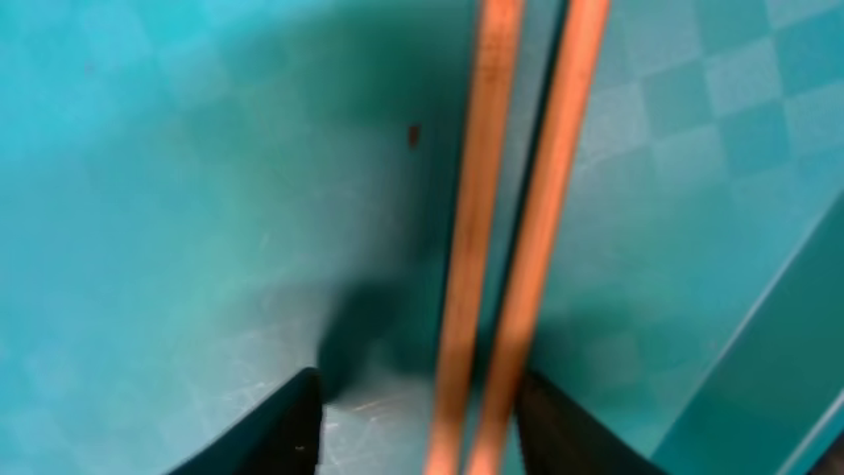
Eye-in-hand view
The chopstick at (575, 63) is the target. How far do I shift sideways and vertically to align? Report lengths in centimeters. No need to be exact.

right by 3, then up by 7

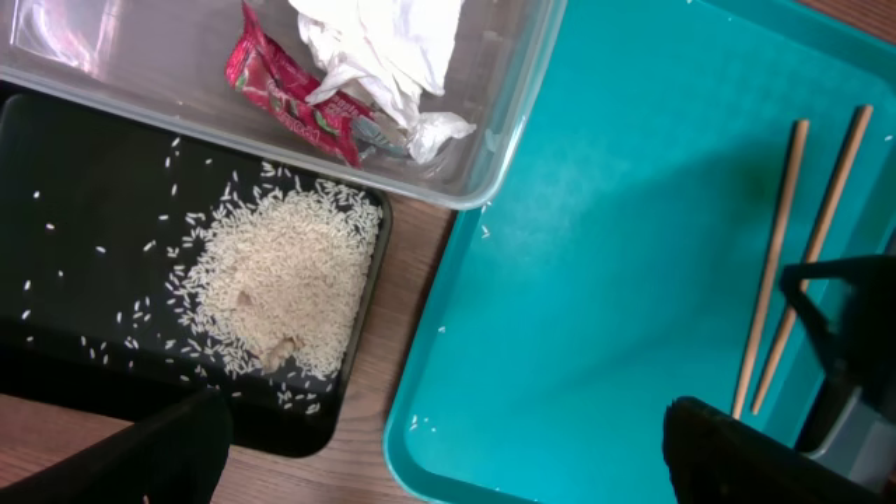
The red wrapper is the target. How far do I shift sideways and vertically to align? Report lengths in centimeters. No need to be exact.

left by 10, then up by 5

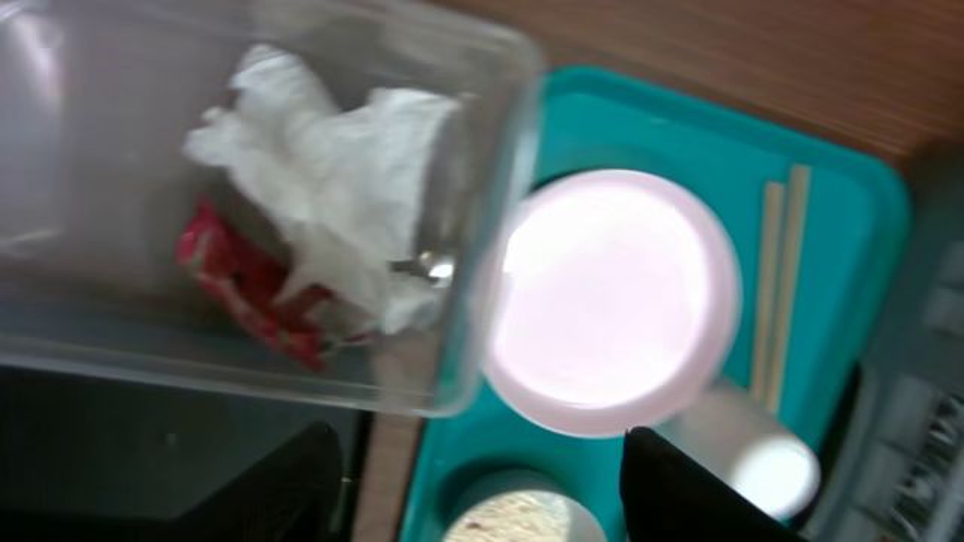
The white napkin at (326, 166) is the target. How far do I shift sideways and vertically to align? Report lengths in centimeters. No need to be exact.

left by 9, then up by 1

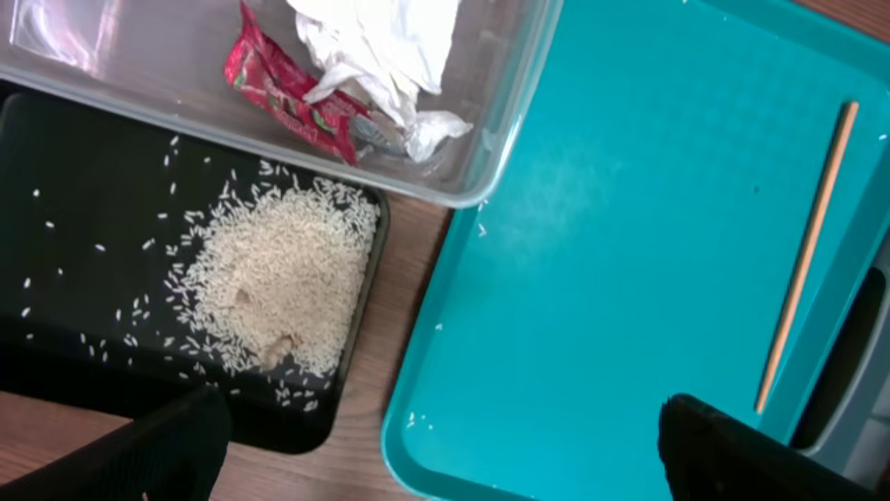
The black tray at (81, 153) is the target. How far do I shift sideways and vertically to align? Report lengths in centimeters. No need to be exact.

left by 24, then up by 0

